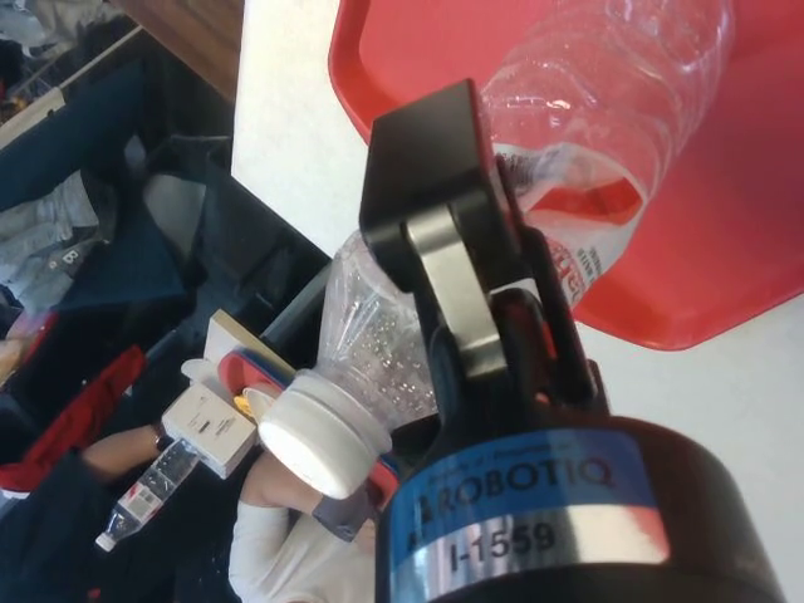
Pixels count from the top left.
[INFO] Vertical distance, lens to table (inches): 10.9
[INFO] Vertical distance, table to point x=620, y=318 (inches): 0.7
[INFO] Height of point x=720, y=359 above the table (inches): 0.0
